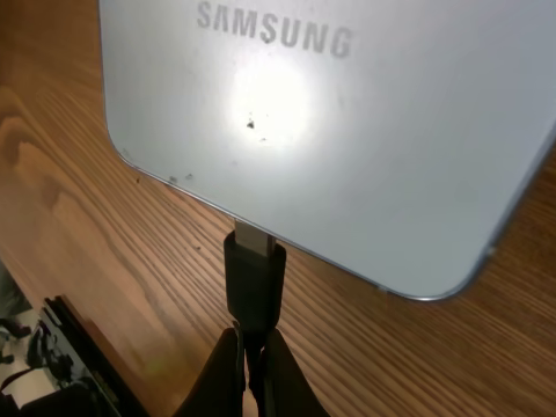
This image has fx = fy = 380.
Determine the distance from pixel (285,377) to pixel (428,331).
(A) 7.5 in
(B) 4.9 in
A
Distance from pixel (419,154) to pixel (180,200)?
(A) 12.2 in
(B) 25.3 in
A
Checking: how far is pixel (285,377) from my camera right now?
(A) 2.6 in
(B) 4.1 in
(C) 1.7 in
A
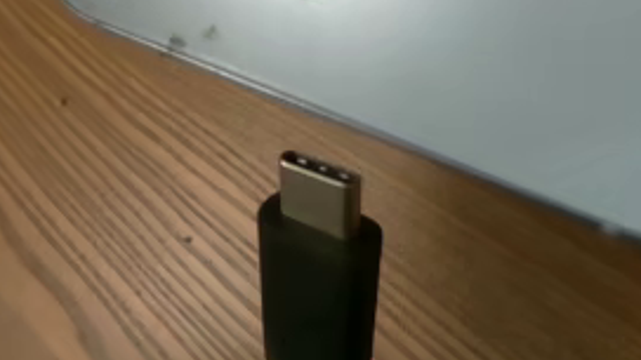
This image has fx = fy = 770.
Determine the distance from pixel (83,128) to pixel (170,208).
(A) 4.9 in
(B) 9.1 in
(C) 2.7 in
C
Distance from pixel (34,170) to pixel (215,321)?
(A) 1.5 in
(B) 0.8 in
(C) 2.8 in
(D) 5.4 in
D
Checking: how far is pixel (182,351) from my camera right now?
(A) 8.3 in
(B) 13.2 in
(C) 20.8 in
B
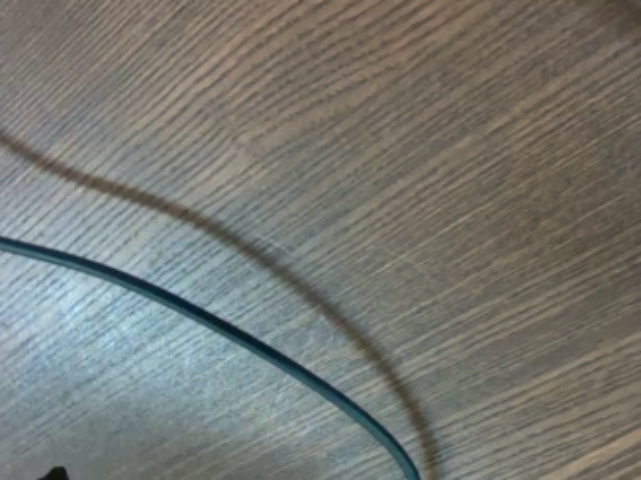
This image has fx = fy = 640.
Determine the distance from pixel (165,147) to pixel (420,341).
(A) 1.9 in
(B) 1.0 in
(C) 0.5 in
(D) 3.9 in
D
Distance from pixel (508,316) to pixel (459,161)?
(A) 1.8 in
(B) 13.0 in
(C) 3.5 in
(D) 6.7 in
A
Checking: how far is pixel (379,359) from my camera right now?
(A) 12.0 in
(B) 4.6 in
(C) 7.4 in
C
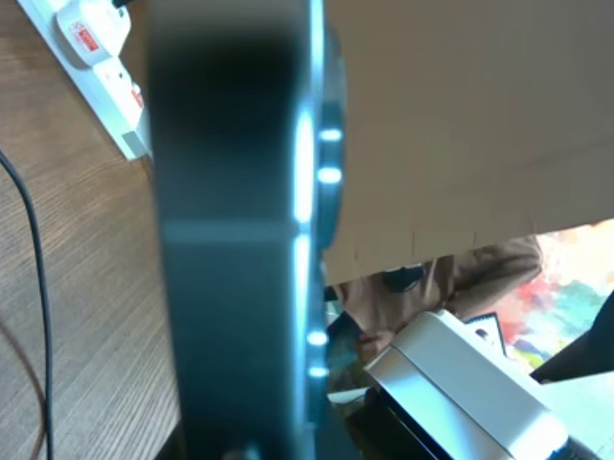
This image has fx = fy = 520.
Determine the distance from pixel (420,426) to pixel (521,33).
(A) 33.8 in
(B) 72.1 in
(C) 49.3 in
A
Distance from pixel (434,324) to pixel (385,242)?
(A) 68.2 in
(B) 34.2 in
B
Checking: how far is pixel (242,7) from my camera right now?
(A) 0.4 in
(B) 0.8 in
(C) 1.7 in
C
